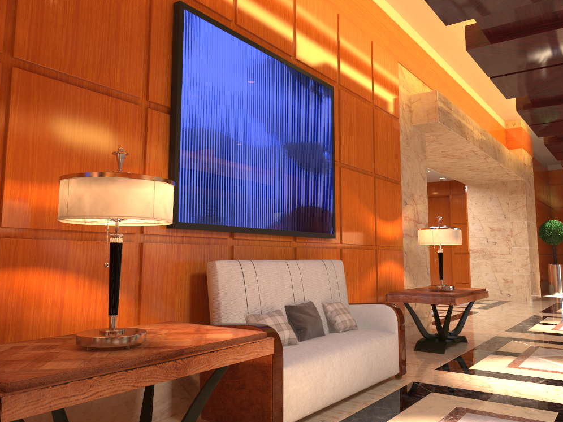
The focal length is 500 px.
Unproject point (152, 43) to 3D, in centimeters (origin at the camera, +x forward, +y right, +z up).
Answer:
(302, -79, 102)

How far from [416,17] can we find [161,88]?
4.80 metres

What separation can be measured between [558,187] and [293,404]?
17401 millimetres

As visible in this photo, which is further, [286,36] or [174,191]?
[286,36]

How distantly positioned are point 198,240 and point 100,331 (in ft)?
4.39

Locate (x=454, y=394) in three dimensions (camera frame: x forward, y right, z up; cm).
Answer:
(360, 122, -130)

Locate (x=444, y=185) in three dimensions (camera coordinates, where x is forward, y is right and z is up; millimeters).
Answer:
(13922, 4521, 726)

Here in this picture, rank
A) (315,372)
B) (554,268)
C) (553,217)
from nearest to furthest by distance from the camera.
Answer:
(315,372), (554,268), (553,217)

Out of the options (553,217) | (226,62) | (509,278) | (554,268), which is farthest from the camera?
(553,217)

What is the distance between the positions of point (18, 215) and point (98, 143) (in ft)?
1.89

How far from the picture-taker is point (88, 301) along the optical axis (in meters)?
2.59

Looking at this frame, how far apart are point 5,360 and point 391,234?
4.67m

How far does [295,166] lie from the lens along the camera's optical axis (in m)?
4.16

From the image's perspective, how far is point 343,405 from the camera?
130 inches

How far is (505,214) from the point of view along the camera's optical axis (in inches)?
462

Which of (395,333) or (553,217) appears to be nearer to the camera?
(395,333)

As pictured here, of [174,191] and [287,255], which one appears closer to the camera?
[174,191]

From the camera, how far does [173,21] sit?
3160 mm

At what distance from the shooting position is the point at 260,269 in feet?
11.0

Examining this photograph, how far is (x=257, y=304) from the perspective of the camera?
3.24 metres

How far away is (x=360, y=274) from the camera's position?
514cm

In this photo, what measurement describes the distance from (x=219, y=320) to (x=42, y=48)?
5.75 feet

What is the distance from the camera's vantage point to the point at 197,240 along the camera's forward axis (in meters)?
3.29
